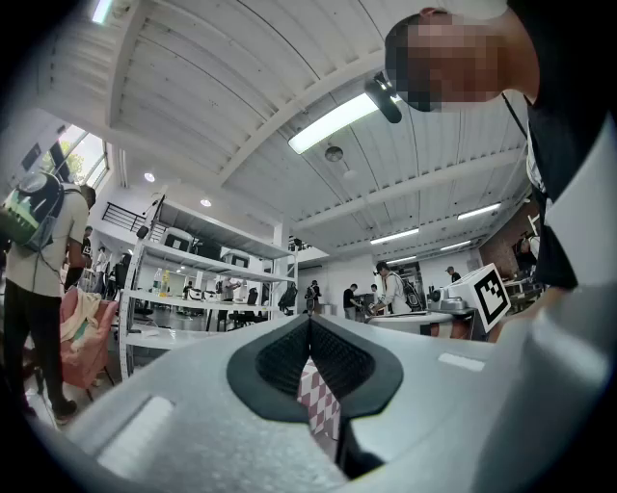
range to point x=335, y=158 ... 1.5 meters.
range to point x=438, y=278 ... 5.2 meters.
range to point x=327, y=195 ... 2.8 meters.
